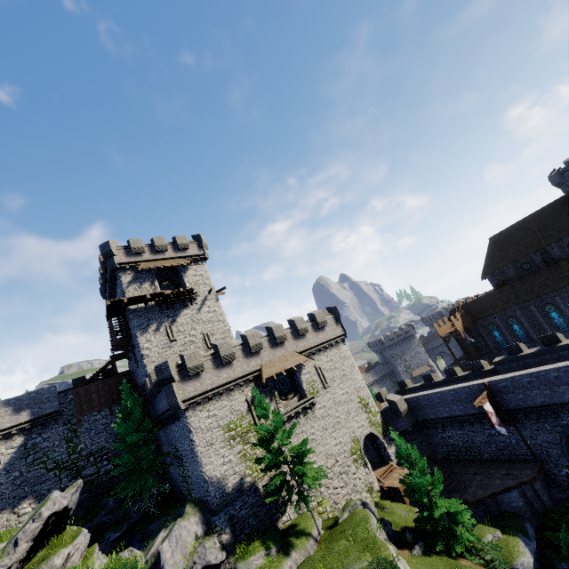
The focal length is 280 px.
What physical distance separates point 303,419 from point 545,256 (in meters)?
43.6

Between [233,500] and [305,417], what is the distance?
29.5 ft

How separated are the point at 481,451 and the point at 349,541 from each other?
17.7 m

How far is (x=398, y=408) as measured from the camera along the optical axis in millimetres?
31000

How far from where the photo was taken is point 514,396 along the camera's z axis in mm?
24328

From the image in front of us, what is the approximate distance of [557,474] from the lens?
23.3 m

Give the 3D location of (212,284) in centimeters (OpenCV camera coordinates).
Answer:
(-895, -5, 3516)

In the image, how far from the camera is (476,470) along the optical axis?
26312 mm

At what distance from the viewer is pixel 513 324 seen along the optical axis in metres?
44.5

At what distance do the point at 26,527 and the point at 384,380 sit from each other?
75620 millimetres

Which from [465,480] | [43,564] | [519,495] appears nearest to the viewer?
[43,564]

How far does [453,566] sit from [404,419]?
14.6 metres

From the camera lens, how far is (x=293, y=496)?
899 inches

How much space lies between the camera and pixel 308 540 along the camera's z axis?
19.3 metres

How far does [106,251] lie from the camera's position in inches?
1185

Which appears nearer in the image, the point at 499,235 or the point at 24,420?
the point at 24,420

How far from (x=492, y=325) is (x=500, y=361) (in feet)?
75.6

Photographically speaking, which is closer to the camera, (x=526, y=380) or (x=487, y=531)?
(x=487, y=531)

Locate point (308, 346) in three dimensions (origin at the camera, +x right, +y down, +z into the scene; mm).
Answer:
(2635, 6658, 30656)

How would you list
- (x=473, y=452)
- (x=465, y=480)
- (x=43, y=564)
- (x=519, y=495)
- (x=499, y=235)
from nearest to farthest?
1. (x=43, y=564)
2. (x=519, y=495)
3. (x=465, y=480)
4. (x=473, y=452)
5. (x=499, y=235)

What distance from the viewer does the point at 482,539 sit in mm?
19250

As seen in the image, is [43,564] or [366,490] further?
[366,490]

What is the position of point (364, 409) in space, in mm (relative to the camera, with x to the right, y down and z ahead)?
(8732, 13556, 30875)
